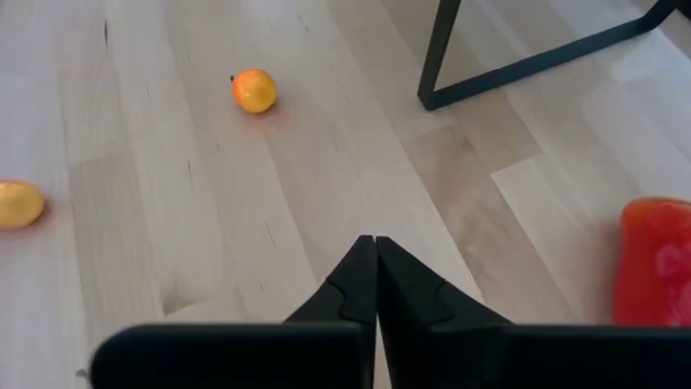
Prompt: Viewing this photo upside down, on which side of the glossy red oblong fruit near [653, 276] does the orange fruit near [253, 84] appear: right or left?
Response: Right

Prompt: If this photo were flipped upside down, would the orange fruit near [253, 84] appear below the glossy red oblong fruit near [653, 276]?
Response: Yes

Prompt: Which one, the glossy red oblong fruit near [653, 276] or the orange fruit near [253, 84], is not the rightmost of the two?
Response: The orange fruit

